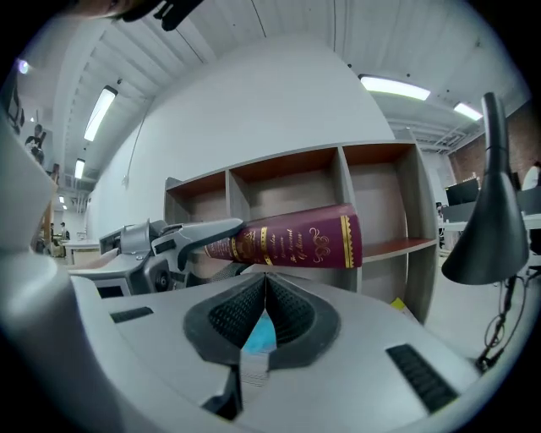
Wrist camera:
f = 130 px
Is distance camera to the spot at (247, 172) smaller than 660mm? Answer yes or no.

Yes

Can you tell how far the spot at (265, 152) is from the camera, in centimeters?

The depth is 46.9cm.

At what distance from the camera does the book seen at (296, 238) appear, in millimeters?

Approximately 105mm.

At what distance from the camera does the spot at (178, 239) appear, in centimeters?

The depth is 11.0cm.

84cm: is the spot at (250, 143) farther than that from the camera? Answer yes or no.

No

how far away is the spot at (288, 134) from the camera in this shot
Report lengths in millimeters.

Estimated at 451mm.

